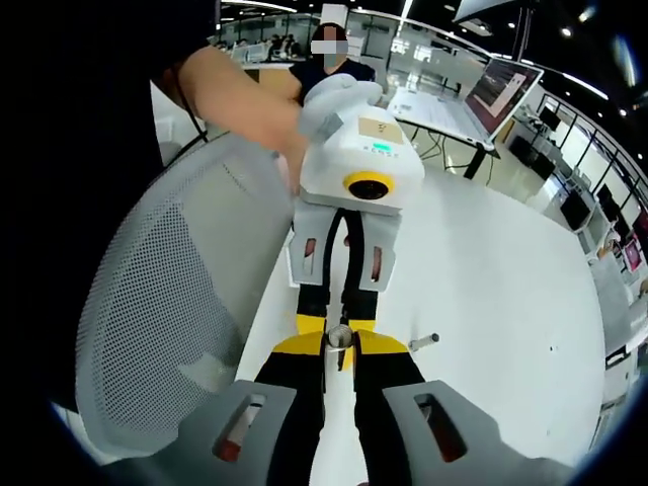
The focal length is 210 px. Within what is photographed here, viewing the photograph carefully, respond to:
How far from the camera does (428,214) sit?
402 mm

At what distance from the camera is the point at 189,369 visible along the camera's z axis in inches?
6.55

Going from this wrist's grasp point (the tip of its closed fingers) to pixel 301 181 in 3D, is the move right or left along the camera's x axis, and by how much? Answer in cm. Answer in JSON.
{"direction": "left", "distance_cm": 2.4}

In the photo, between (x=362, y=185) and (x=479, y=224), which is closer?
(x=362, y=185)

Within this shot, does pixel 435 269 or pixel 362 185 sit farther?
pixel 435 269

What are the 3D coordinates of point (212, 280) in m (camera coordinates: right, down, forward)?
(-0.142, 0.049, 0.221)

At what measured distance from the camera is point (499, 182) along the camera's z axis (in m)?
2.07

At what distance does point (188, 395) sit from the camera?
15.2 centimetres

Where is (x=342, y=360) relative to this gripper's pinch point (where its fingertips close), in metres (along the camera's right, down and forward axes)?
(0.003, 0.030, 0.018)

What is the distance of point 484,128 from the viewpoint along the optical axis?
363 millimetres

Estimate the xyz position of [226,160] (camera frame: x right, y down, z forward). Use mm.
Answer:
(-133, -99, 232)

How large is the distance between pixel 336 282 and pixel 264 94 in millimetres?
253

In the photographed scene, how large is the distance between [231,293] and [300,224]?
0.16m

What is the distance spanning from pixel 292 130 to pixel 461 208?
41.5 centimetres

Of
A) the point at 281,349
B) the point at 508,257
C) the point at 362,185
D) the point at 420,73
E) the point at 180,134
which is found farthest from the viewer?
the point at 420,73

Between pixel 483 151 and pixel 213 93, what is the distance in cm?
50.0

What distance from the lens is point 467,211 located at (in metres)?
0.43

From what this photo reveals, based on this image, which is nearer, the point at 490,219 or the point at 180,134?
the point at 490,219

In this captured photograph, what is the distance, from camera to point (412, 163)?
3.88 inches

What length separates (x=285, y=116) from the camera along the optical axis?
0.18 m

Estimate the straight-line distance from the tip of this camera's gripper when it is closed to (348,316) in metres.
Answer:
0.02

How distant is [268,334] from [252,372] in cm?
5.4

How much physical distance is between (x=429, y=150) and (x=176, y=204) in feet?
7.54

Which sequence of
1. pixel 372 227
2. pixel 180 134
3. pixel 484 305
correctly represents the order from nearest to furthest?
pixel 372 227 → pixel 484 305 → pixel 180 134

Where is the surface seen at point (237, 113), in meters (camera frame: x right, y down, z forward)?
(-0.102, -0.135, 0.185)

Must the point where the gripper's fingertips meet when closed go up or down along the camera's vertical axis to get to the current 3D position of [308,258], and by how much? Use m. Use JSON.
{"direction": "up", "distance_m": 0.049}

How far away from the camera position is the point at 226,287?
0.791ft
